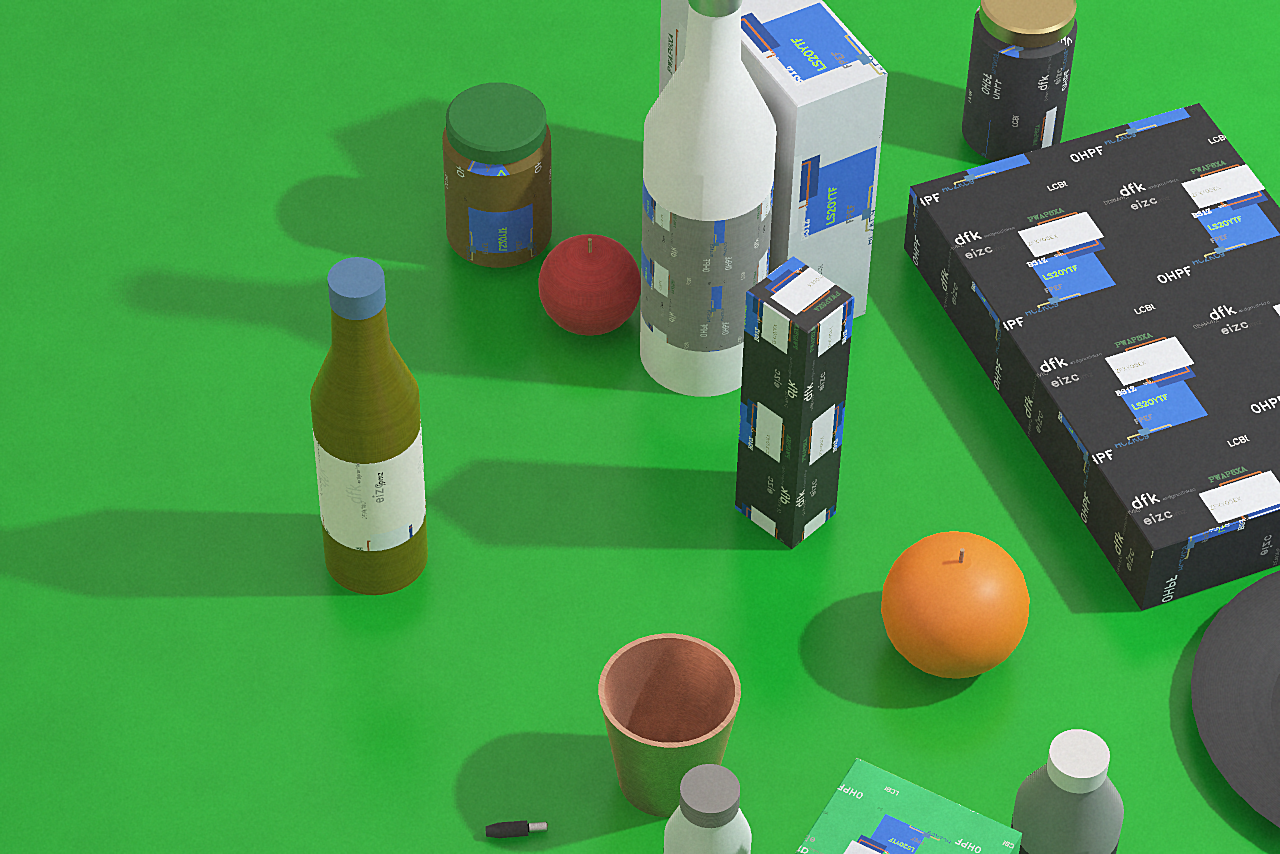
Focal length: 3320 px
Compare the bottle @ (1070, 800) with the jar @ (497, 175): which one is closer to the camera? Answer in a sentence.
Measured from the camera, the closer of the bottle @ (1070, 800) and the jar @ (497, 175) is the bottle.

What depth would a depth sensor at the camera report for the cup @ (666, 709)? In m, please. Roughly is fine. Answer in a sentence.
As far as I can tell, the cup @ (666, 709) is 1.8 metres from the camera.

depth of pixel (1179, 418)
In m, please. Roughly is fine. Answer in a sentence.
Pixel (1179, 418) sits 1.9 metres from the camera.

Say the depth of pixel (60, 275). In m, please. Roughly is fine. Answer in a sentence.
Measured from the camera, pixel (60, 275) is 2.1 metres away.

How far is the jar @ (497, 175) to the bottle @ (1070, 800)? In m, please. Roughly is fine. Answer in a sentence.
The distance of the jar @ (497, 175) from the bottle @ (1070, 800) is about 0.6 metres.

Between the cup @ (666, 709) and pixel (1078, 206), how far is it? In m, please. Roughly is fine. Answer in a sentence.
The direct distance between pixel (1078, 206) and the cup @ (666, 709) works out to 0.4 metres.

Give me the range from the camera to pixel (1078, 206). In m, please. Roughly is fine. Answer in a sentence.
Pixel (1078, 206) appears at a camera distance of 2.0 metres.

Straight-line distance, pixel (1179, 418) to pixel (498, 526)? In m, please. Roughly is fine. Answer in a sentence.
The distance separating pixel (1179, 418) and pixel (498, 526) is roughly 0.4 metres.

